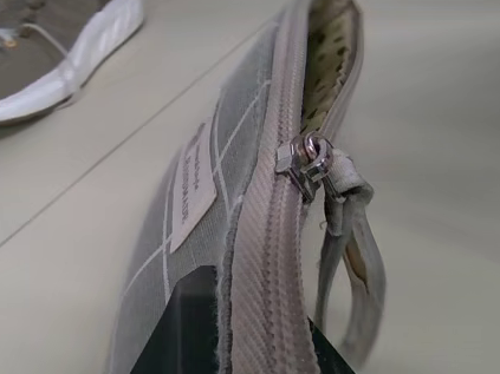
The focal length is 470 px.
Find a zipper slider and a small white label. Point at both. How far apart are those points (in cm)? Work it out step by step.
Zipper slider: pixel (305, 159), depth ≈ 8.1 cm
Small white label: pixel (195, 192), depth ≈ 12.5 cm
Difference in the image plane ≈ 1.8 cm
Depth difference = 12.5 - 8.1 = 4.4 cm
Straight-line distance = √(difference in the image plane² + depth difference²) = √(1.8² + 4.4²) = 4.8 cm
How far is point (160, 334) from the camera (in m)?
0.07
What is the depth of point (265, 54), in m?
0.11
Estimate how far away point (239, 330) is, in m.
0.06
